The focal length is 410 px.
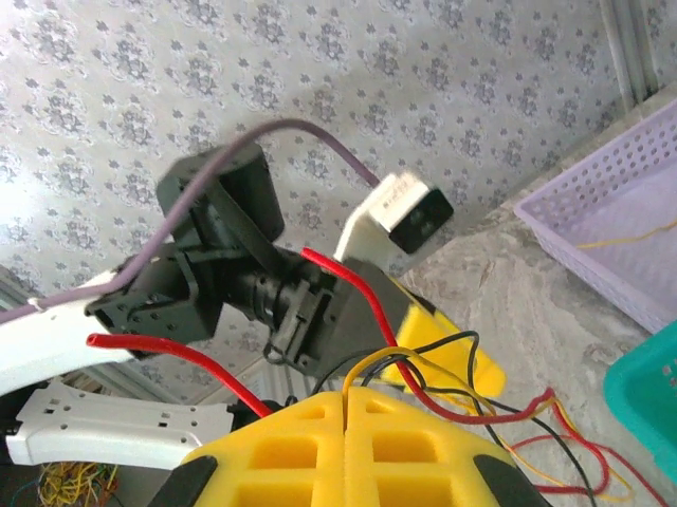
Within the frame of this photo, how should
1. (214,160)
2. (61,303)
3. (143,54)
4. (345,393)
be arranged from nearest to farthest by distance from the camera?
(345,393) < (214,160) < (61,303) < (143,54)

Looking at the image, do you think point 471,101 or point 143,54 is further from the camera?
point 471,101

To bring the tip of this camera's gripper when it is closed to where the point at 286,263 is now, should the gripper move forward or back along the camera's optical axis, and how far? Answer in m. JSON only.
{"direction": "forward", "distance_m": 0.173}

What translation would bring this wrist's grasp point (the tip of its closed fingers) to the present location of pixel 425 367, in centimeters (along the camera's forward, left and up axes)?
(7.8, -3.4, -1.2)

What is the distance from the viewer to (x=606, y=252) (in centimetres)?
49.6

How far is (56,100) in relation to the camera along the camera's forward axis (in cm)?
53.2

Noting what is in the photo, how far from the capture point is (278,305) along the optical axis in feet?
0.848

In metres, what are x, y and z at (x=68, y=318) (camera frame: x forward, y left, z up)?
(0.297, 0.197, -0.047)

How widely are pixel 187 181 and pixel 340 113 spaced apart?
0.427 meters

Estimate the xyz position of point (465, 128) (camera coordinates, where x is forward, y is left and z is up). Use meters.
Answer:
(0.677, -0.207, 0.207)

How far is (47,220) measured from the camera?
59.1 cm

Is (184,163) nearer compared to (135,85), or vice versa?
(184,163)

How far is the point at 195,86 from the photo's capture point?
1.842 ft

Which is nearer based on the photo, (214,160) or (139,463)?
(214,160)

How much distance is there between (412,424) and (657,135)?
23.93 inches

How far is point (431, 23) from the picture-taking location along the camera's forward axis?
59.6 cm

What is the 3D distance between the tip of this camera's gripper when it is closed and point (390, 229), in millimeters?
158

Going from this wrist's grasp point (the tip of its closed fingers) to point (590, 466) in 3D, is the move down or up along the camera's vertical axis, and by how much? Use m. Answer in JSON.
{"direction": "down", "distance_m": 0.150}

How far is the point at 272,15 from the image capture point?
0.547 m

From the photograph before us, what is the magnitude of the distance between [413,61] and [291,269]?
1.575 ft

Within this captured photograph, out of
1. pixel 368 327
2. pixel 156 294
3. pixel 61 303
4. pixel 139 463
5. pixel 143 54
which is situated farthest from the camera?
pixel 143 54

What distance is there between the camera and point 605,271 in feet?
1.272

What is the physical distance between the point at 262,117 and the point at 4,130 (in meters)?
0.333

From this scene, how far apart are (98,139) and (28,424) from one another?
36.9 centimetres

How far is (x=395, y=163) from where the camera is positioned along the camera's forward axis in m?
0.675

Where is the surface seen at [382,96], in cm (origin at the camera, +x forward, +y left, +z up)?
(62.4, -6.4, 23.9)

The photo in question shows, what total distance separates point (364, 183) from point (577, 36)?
0.411 meters
